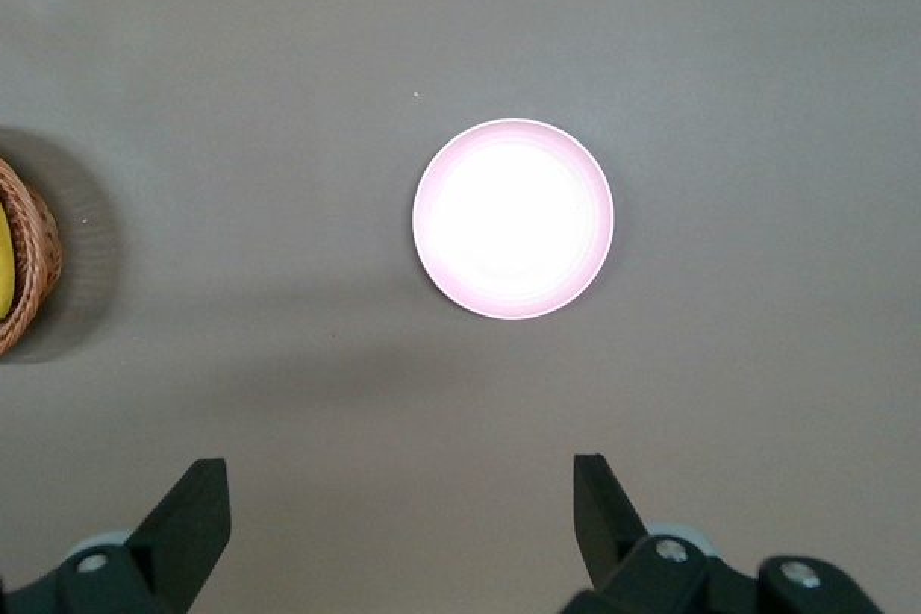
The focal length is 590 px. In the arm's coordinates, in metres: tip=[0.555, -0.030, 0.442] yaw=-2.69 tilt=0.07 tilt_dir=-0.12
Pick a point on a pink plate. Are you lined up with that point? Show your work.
Pink plate: at (512, 208)
Going straight down, the gripper lands at: (450, 278)
Gap right in the image ≈ 0.064 m
Gap up in the image ≈ 0.069 m
Image right, in the arm's axes = (cos(yaw), sin(yaw)) = (cos(-2.69), sin(-2.69)) = (-0.900, -0.436)
Image up, in the arm's axes = (-sin(yaw), cos(yaw)) = (0.436, -0.900)
Move = gap right × image right + gap up × image up = 0.064 × (-0.900, -0.436) + 0.069 × (0.436, -0.900) = (-0.028, -0.090) m
Target = tip + move = (0.555, -0.030) + (-0.028, -0.090) = (0.527, -0.120) m
Length of the move = √((-0.028)² + (-0.090)²) = 0.094 m
Lined up (within 0.02 m)? 0.094 ≥ 0.02, so no
